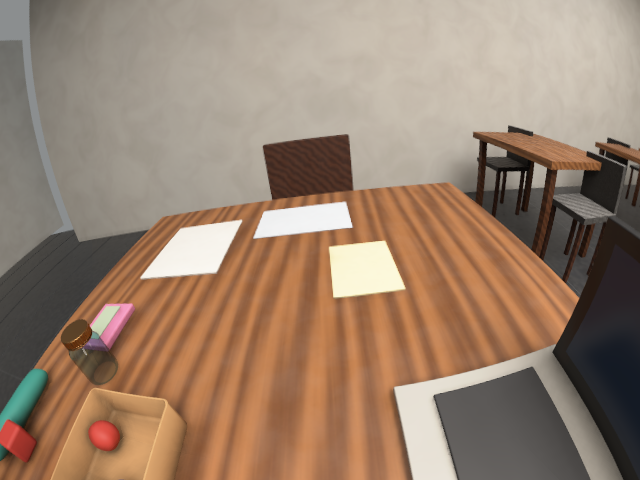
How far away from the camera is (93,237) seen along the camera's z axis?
299.4cm

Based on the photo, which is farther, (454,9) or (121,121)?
(121,121)

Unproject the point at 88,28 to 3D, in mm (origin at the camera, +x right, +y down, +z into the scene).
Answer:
(-2482, -2267, 1800)

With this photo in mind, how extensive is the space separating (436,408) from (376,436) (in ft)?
0.253

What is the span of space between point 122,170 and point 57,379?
118.37 inches

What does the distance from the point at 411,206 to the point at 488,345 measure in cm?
52.7

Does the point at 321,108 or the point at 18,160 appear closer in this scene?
the point at 321,108

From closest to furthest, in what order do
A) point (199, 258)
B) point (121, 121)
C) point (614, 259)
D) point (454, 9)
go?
point (614, 259) < point (199, 258) < point (454, 9) < point (121, 121)

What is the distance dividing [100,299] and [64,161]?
3.408 meters

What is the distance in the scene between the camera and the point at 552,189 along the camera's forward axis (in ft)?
4.268

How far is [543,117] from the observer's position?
2.383m

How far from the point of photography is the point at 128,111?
2323mm

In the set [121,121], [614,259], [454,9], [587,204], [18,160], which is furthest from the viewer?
[18,160]

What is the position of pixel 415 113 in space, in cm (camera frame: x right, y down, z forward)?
(89.7, -118.8, 245.2)

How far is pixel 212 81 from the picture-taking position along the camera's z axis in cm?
226.9

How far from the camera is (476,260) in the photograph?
1.790 feet

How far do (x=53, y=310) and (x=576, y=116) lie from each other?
19.207 feet

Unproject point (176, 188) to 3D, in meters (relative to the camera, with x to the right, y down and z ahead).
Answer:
(-1.499, -0.538, 2.752)

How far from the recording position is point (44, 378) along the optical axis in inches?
12.48

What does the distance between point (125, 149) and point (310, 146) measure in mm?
2356

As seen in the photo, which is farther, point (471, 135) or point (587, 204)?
point (471, 135)

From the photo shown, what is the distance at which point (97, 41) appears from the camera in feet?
6.232

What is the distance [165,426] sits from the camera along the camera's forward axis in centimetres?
25.0
